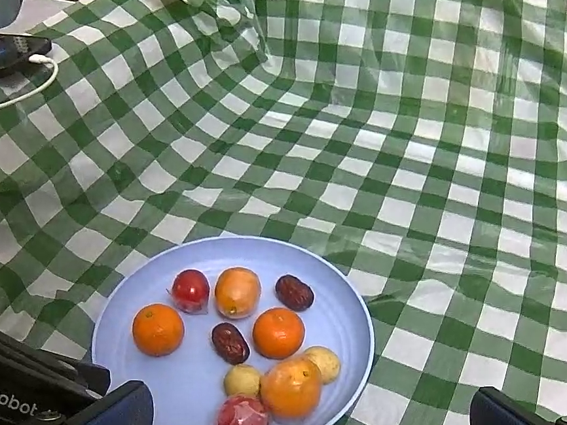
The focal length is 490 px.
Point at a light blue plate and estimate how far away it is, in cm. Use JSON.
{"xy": [183, 382], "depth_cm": 32.8}
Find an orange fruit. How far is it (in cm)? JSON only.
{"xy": [158, 329], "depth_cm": 33.1}
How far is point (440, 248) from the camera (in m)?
0.447
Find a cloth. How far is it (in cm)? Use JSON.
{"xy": [525, 84], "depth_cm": 56.2}
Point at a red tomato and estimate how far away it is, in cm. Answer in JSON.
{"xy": [190, 291], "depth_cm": 36.6}
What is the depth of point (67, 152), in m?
0.411
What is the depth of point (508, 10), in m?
0.536
